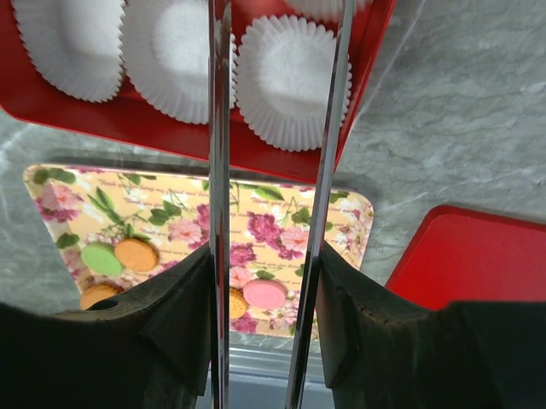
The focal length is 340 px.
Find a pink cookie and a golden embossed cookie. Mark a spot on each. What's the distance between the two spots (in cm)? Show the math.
Pink cookie: at (266, 294), depth ≈ 35.2 cm
Golden embossed cookie: at (97, 293), depth ≈ 36.5 cm
Gap in the image plane ≈ 18.6 cm
Depth gap = 36.5 − 35.2 = 1.3 cm
Distance = √(gap in the image plane² + depth gap²) = √(18.6² + 1.3²) = 18.6 cm
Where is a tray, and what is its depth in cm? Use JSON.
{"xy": [88, 204], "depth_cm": 31.0}
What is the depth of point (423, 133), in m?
0.241
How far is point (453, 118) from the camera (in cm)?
23.3
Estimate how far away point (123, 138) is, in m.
0.196
